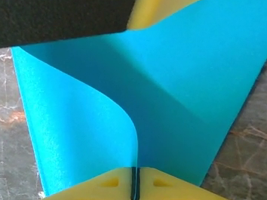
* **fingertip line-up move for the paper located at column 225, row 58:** Right 0.024 metres, up 0.040 metres
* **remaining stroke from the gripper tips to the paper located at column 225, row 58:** 0.007 metres
